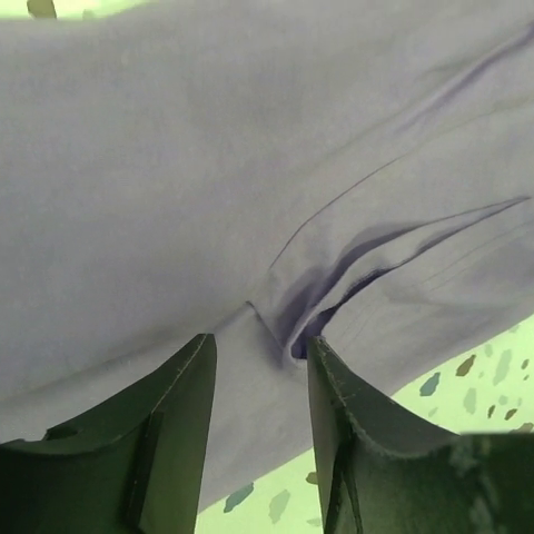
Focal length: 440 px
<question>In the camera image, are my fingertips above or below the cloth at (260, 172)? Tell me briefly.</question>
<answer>The fingertips appear below the cloth at (260, 172) in the camera image.</answer>
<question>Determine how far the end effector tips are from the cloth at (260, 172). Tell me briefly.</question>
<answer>roughly 80 millimeters</answer>
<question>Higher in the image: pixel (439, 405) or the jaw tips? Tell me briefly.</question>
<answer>The jaw tips are higher in the image.</answer>
